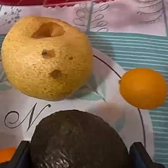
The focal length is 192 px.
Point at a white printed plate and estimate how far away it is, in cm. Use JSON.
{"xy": [130, 116], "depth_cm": 15.0}
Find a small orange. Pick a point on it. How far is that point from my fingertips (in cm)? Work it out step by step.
Where the fingertips would meet: at (82, 147), depth: about 12.9 cm
Small orange: at (143, 87), depth: about 12.9 cm
Ahead = object depth - fingertip depth = 12.9 - 12.9 = 0.0 cm
Right of the fingertips: about 4.2 cm
Down from the fingertips: about -4.1 cm
Straight-line distance = sqrt(ahead^2 + right^2 + down^2) = sqrt(0.0^2 + 4.2^2 + (-4.1)^2) = 5.9 cm
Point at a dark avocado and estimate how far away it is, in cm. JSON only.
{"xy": [83, 164], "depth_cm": 9.3}
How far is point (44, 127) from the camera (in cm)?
11.0
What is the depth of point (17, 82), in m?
0.131
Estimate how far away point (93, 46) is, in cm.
18.0
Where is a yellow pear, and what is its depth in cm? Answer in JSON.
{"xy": [46, 57], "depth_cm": 11.6}
